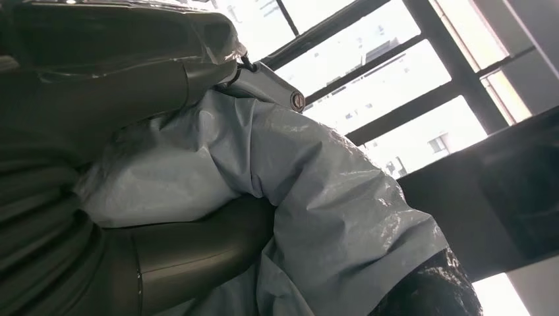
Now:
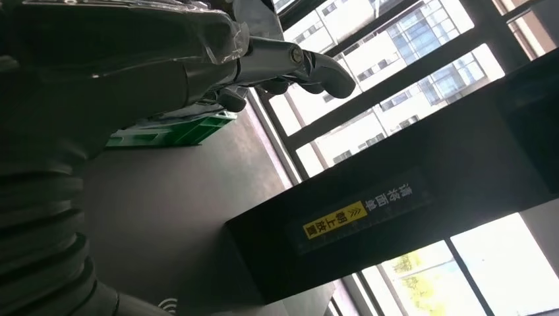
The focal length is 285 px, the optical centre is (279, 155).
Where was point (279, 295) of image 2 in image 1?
out of view
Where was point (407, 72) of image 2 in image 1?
[392, 116]
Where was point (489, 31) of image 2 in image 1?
[465, 85]
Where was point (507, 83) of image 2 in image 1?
[482, 149]
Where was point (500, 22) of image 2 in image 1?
[474, 78]
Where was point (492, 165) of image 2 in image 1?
[469, 227]
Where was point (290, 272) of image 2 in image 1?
out of view
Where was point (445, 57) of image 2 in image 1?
[427, 105]
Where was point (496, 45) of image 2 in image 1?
[471, 97]
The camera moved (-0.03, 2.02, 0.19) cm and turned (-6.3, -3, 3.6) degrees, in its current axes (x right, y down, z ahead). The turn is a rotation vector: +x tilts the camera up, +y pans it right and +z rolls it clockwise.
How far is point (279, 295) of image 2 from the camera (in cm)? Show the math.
Same point in image 1: out of view, so can't triangulate
Estimated depth ≈ 40.4 cm
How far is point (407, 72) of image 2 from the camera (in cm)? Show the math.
Same point in image 1: (392, 116)
Lens distortion: small
Corrected for the turn = (392, 116) rotated by (6.3, 3, -3.6) degrees = (409, 74)
Shift in x = 409 - 407 = 2 px, too small to triangulate
Estimated depth ≈ 267.6 cm
